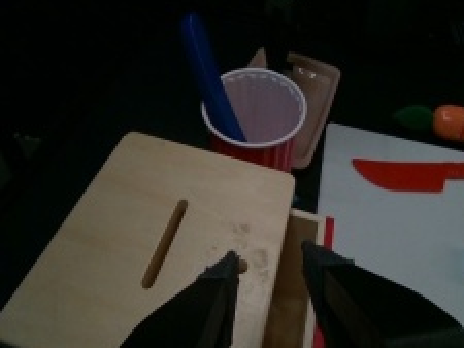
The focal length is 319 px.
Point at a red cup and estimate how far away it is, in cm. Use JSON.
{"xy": [265, 106], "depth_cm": 34.0}
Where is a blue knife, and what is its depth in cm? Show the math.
Pixel: (202, 56)
Edges: (199, 82), (219, 74)
Size in the image = √((219 − 199)² + (82 − 74)²) = 22 px
Actual size ≈ 1.9 cm
Distance = focal length × actual size ÷ size in the image = 319 × 1.9 ÷ 22 = 27.6 cm
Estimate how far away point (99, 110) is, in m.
0.46
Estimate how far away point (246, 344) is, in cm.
17.3
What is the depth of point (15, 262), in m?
0.32
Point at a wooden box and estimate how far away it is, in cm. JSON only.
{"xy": [147, 233], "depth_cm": 21.0}
